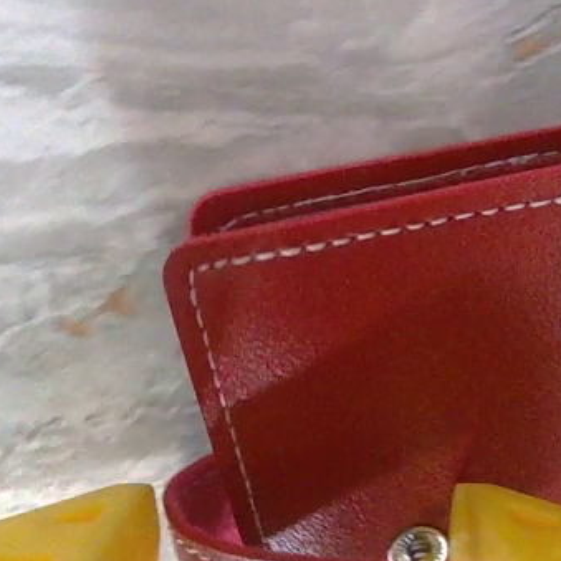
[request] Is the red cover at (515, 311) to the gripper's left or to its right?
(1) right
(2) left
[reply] 1
